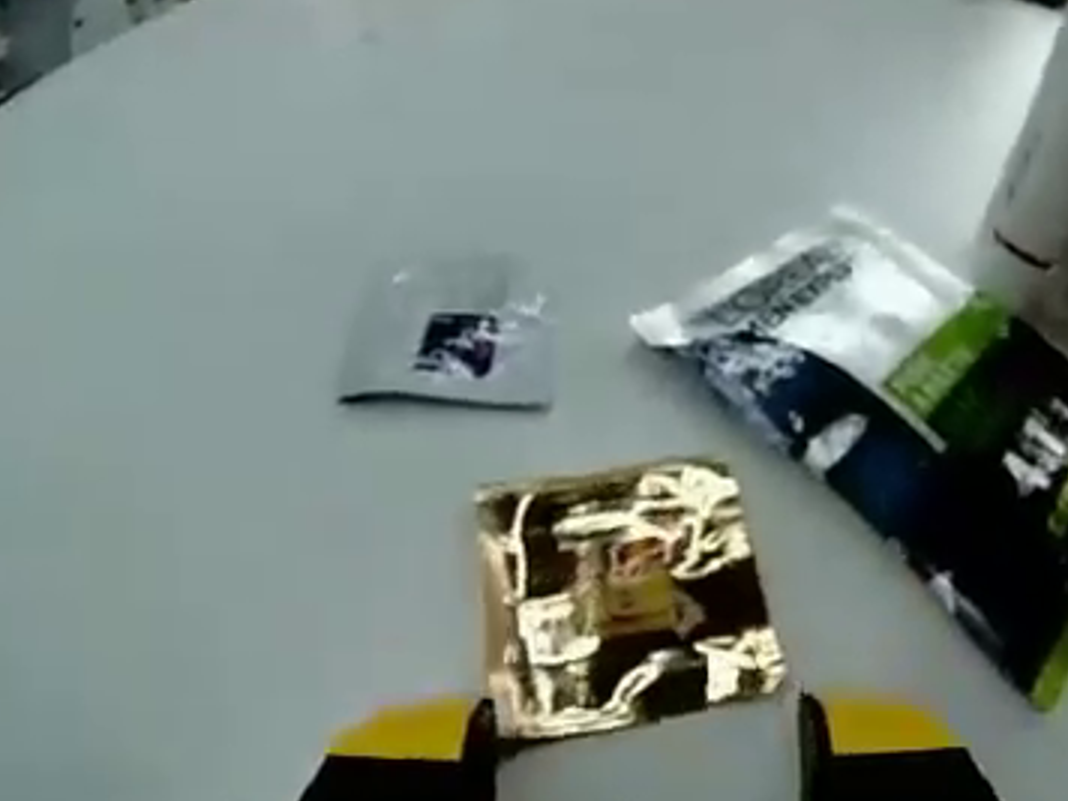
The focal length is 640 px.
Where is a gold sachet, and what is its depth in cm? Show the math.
Position in the image: (628, 619)
Opposite edges: (487, 617), (757, 578)
Span in the image = √((757 - 487)² + (617 - 578)²) = 273 px
Physical span ≈ 6.2 cm
Depth = focal length × physical span / span in the image = 640 × 6.2 / 273 = 14.5 cm
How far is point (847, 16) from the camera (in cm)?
43.9
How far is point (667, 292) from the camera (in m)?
0.199
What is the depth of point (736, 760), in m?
0.118
